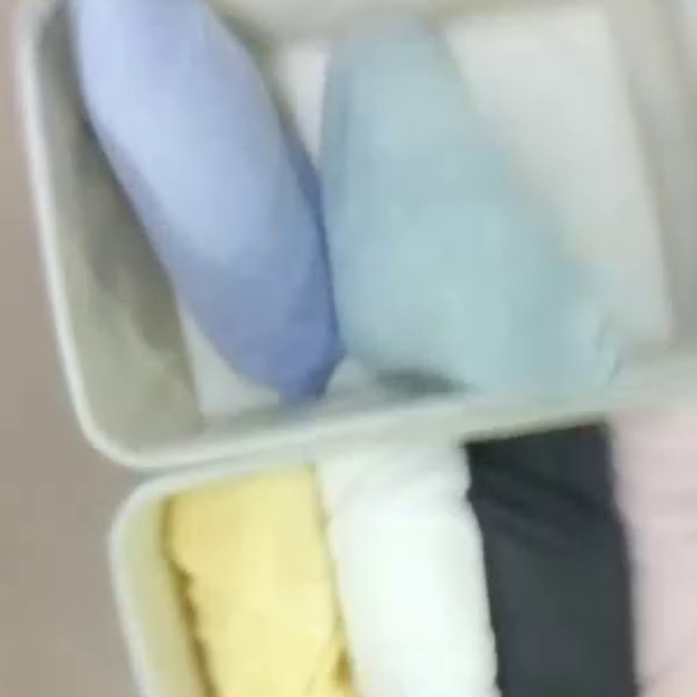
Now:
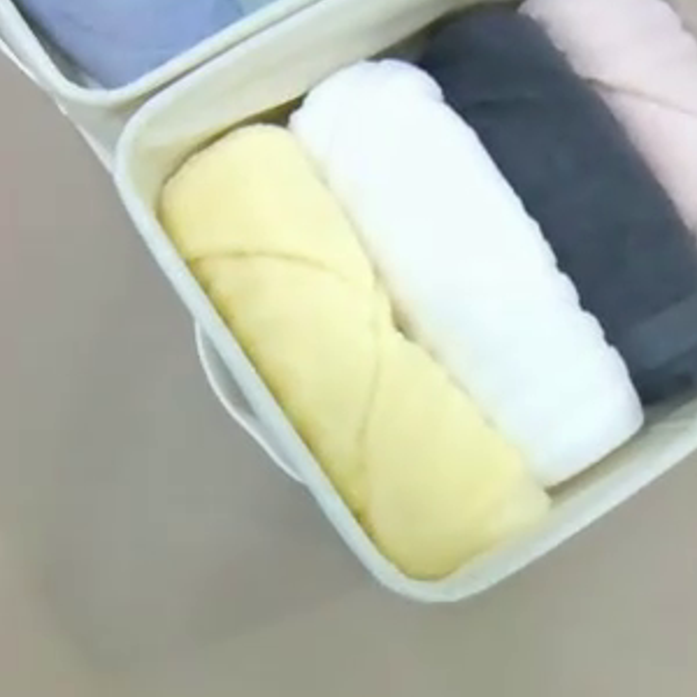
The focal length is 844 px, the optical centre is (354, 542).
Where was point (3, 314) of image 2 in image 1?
[30, 452]
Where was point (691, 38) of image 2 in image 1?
out of view
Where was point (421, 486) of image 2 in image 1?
out of view
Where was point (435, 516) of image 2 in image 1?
out of view
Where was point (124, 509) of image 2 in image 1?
[83, 662]
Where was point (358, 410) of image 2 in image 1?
out of view
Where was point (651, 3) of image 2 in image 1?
out of view
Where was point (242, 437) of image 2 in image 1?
hidden
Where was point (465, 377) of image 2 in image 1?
out of view
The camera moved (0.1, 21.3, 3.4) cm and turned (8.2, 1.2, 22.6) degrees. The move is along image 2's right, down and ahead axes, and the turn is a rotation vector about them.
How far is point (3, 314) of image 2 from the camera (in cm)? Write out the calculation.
In image 1: (30, 452)
Lens distortion: too large to triangulate
Estimated depth ≈ 41.8 cm
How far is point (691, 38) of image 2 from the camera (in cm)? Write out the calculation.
In image 1: out of view, so can't triangulate
Estimated depth ≈ 33.9 cm
